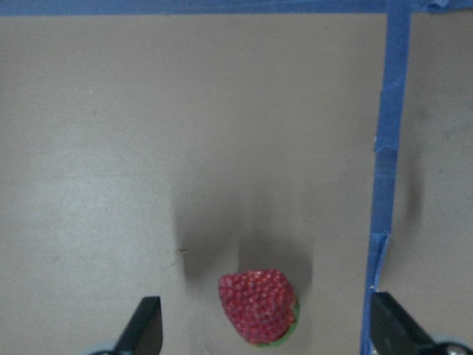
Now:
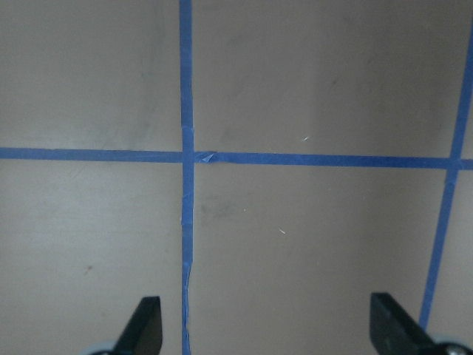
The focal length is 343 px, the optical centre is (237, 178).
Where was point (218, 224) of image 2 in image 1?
[449, 148]
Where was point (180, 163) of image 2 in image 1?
[383, 15]
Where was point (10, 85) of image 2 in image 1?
out of view
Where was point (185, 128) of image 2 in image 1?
out of view
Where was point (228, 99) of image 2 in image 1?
out of view
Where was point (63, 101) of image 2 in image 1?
out of view
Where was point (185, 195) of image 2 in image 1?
[387, 87]
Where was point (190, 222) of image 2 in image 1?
[392, 145]
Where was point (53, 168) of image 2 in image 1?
[117, 35]
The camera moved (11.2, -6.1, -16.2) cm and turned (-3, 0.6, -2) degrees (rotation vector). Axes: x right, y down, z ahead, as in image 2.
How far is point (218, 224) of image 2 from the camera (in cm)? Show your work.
Match in image 1: (449, 148)
Lens distortion: small
Without the rotation = (449, 148) rotated by (3, -0.6, 2) degrees = (446, 137)
Parallax in x = 446 - 218 = 228 px
Pixels from centre = 446 - 237 = 209 px
Depth = (focal length * move right - pixels from centre * move ahead) / parallax = (343 * 11.2 - 209 * (-16.2)) / 228 = (3841.6 - (-3385.8)) / 228 = 7227.4 / 228 = 31.7 cm
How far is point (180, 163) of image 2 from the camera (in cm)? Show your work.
Match in image 1: (383, 15)
Lens distortion: small
Without the rotation = (383, 15) rotated by (3, -0.6, 2) degrees = (389, -1)
Parallax in x = 389 - 180 = 209 px
Pixels from centre = 389 - 237 = 152 px
Depth = (focal length * move right - pixels from centre * move ahead) / parallax = (343 * 11.2 - 152 * (-16.2)) / 209 = (3841.6 - (-2462.4)) / 209 = 6304 / 209 = 30.2 cm
